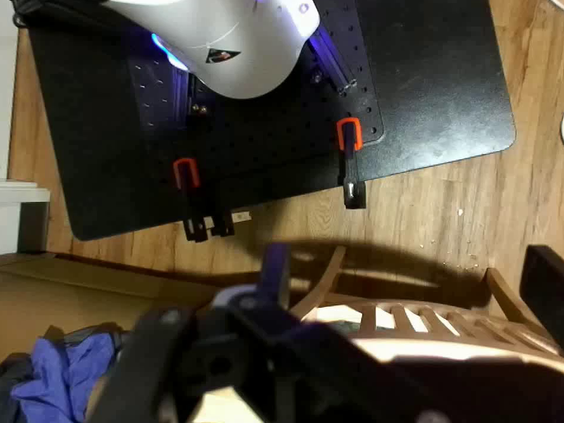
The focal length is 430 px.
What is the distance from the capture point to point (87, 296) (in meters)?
1.074

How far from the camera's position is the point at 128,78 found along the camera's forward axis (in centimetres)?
60.5

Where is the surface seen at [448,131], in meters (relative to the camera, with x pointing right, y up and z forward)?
(0.202, 0.097, 0.510)

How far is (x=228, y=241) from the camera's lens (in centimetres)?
143.6

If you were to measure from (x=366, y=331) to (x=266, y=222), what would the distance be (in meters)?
0.966

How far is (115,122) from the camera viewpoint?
61.6cm

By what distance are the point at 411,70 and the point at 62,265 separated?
1174 millimetres

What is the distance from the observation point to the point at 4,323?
1.001 metres

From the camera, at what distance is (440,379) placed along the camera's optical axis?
8.7 centimetres

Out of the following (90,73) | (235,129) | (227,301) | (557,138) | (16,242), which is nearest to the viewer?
(227,301)

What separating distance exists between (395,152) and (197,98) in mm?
263

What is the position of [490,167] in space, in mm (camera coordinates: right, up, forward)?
(643, 136, 1288)

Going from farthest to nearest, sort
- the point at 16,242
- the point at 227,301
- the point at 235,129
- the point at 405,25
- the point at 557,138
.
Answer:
the point at 16,242, the point at 557,138, the point at 235,129, the point at 405,25, the point at 227,301

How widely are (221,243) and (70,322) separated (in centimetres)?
53.4

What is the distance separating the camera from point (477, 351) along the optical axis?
0.390m

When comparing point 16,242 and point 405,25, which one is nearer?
point 405,25

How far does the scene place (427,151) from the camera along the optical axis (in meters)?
0.520

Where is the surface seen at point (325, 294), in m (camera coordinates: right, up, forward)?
(0.082, -0.156, 0.811)

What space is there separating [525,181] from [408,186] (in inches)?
14.10

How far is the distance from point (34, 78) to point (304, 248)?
1.077 metres

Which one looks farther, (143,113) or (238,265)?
(238,265)

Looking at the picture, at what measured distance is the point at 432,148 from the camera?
518 mm
